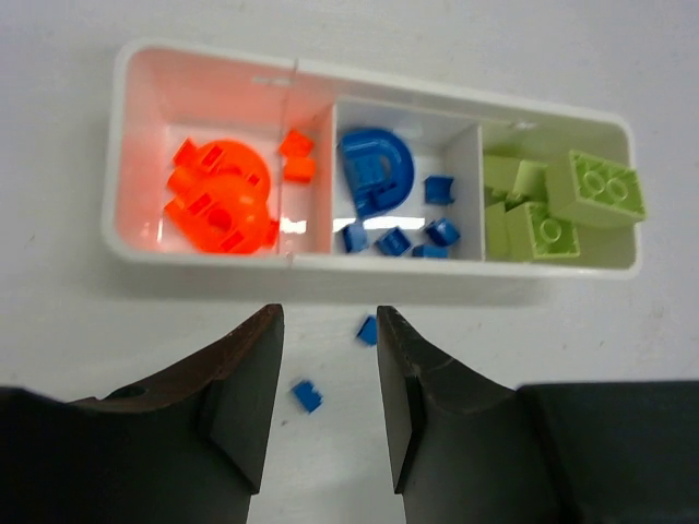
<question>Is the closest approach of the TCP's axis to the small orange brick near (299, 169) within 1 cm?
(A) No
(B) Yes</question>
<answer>(A)</answer>
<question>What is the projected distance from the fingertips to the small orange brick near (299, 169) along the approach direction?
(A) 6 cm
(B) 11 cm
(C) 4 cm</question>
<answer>(B)</answer>
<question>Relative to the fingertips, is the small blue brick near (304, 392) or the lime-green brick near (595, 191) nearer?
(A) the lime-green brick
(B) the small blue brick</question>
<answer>(B)</answer>
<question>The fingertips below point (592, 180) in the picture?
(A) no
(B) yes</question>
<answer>(B)</answer>
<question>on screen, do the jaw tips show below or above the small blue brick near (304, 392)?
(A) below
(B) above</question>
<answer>(B)</answer>
